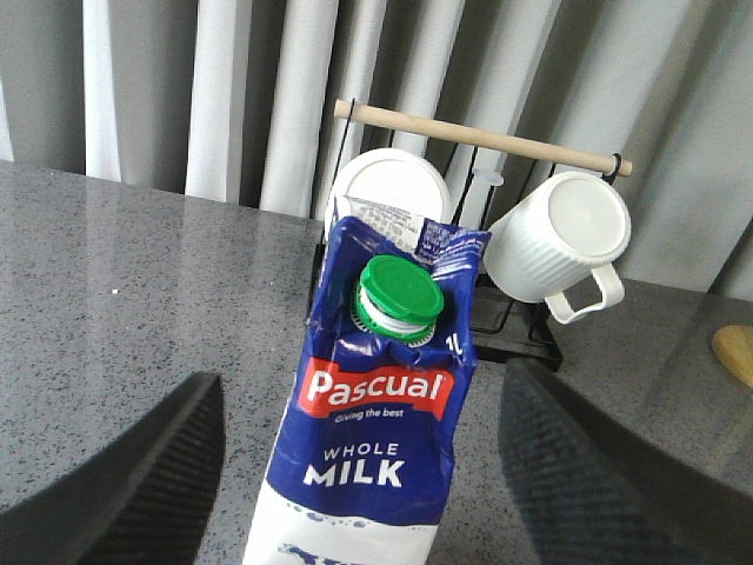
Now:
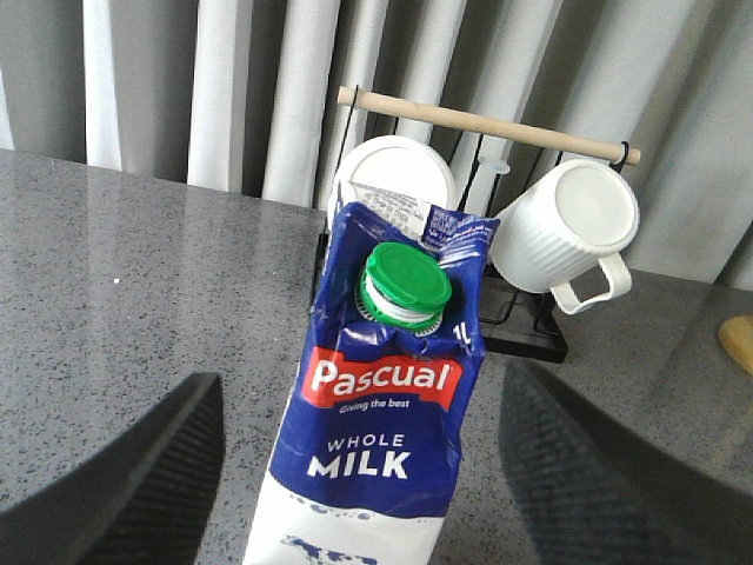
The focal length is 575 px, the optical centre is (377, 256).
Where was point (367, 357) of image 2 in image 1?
[362, 367]
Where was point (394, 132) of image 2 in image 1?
[390, 143]
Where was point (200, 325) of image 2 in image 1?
[198, 335]
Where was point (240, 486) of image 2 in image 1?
[237, 496]
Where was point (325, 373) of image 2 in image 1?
[321, 383]
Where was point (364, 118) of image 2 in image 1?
[360, 129]
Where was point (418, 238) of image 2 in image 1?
[412, 251]
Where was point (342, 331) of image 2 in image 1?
[338, 342]
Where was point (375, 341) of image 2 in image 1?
[370, 352]
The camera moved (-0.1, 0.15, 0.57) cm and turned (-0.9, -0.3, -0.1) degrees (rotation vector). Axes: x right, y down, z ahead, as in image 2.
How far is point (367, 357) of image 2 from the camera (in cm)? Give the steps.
Match in image 1: (362, 367)
Lens distortion: small
With the camera's turn undone = (362, 367) rotated by (0.9, 0.3, 0.1) degrees = (365, 358)
Disparity in x = 365 − 367 = -2 px, too small to triangulate
Depth ≈ 18.1 cm
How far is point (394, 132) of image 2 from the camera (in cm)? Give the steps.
Match in image 1: (390, 143)
Lens distortion: small
With the camera's turn undone = (390, 143) rotated by (0.9, 0.3, 0.1) degrees = (393, 134)
Disparity in y = 134 − 132 = 2 px, too small to triangulate
Depth ≈ 59.2 cm
